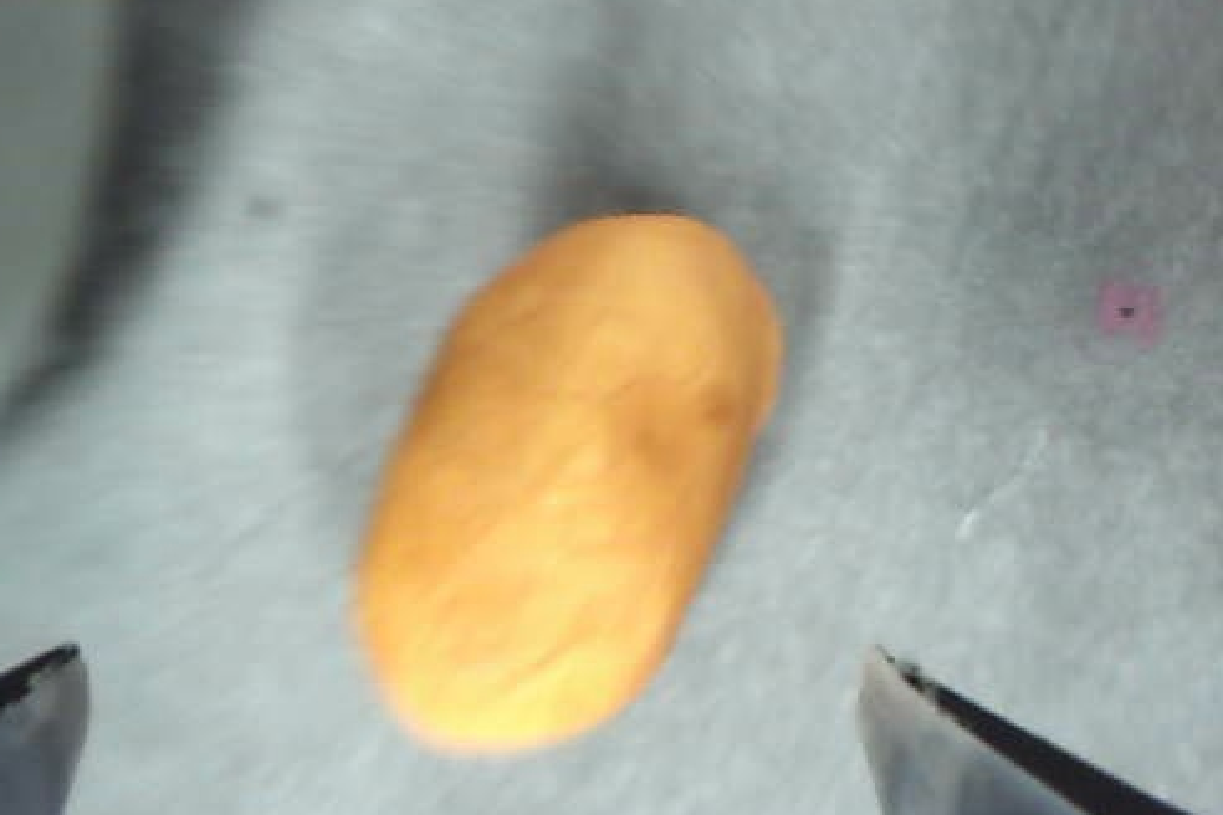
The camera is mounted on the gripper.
- The roundish orange-brown potato: how wide?
A) 11.0 centimetres
B) 2.4 centimetres
C) 1.1 centimetres
D) 5.1 centimetres
- D
- Along whichever side is longest, how long is the roundish orange-brown potato?
A) 9.1 centimetres
B) 18.2 centimetres
- A
